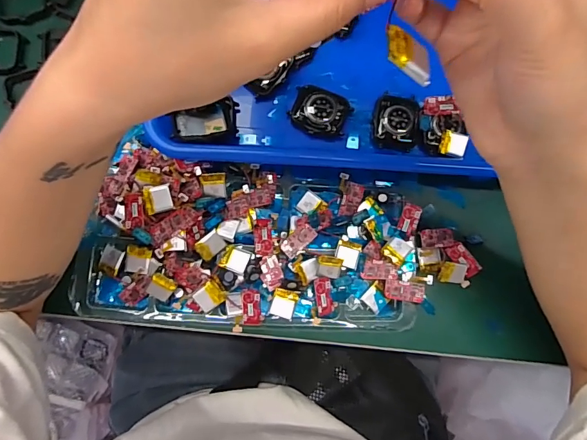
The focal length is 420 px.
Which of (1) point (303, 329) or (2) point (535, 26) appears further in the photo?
(1) point (303, 329)

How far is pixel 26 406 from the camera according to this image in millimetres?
235

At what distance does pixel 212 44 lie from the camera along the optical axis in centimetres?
13.5

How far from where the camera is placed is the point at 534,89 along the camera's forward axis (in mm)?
166

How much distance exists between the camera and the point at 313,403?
435mm

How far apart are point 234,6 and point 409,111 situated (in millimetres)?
228

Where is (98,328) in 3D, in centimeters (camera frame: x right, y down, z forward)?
(-38.3, 21.4, 82.0)

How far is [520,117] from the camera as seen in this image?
18.1 centimetres

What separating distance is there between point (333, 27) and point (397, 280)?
0.223 m

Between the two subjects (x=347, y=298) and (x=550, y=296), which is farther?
(x=347, y=298)

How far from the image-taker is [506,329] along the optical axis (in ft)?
1.108

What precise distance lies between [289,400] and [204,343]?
0.156 meters

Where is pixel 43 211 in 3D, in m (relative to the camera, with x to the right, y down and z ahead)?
(-0.124, -0.004, 0.207)

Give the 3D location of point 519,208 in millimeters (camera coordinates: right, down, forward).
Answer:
(128, -6, 235)

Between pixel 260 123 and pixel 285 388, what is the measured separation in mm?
275

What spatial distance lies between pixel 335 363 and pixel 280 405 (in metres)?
0.074

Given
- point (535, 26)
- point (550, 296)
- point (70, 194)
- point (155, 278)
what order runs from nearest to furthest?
point (535, 26) → point (70, 194) → point (550, 296) → point (155, 278)

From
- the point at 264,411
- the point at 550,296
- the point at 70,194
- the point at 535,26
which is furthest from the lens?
the point at 264,411

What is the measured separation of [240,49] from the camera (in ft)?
0.458

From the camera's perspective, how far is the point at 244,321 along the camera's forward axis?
12.19 inches

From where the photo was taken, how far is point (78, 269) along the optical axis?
1.040ft

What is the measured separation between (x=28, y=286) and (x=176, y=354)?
0.315 m
